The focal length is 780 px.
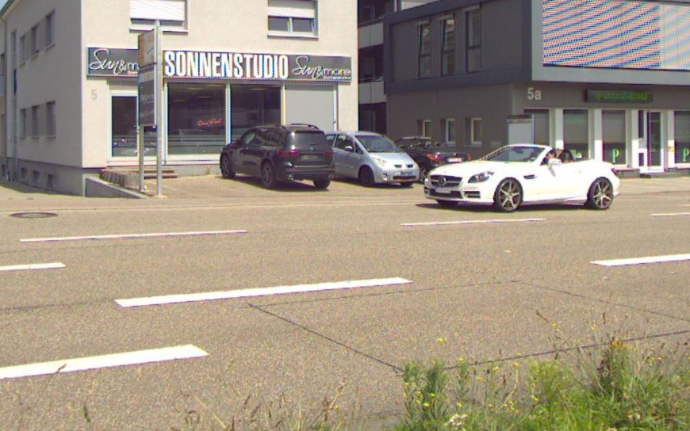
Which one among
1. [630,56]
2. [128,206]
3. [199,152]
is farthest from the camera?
[630,56]

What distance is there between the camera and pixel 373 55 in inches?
1675

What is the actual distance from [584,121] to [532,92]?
3.16 m

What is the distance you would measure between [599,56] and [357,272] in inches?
1059

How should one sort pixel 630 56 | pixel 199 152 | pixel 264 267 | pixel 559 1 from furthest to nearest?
pixel 630 56 > pixel 559 1 > pixel 199 152 > pixel 264 267

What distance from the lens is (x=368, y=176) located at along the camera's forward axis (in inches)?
905

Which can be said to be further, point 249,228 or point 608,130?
point 608,130

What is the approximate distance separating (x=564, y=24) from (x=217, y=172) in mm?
15507

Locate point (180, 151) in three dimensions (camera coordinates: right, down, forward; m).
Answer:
(-5.31, -1.94, 24.73)

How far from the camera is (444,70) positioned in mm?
34194

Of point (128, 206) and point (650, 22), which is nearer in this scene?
point (128, 206)

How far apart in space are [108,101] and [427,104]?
1627cm

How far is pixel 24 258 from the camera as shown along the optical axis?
7621mm

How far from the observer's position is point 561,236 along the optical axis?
1146 centimetres

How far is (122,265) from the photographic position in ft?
25.6

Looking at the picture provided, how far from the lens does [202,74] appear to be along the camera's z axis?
979 inches

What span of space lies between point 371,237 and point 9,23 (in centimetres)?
3156

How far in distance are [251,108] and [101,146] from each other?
8.32 m

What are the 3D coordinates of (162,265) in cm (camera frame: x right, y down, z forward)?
(-184, 50, 780)

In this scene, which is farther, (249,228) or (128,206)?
(128,206)

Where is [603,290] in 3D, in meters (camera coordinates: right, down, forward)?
(2.27, 0.62, 7.71)

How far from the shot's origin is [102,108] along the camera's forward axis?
23.2 metres

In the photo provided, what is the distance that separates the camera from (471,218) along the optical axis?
42.8 feet
